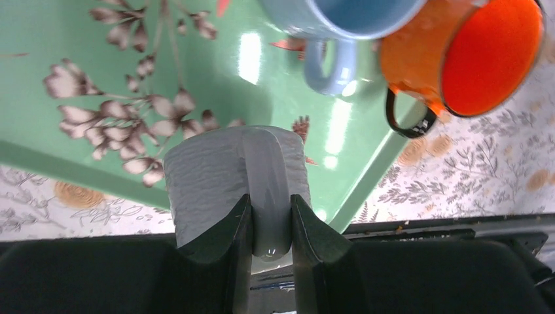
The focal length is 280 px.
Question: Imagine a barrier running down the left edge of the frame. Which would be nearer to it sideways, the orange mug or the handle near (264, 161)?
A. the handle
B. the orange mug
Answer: A

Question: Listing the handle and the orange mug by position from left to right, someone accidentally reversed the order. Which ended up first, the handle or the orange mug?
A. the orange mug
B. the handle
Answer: A

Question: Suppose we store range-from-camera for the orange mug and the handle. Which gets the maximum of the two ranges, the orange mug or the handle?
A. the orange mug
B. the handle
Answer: A

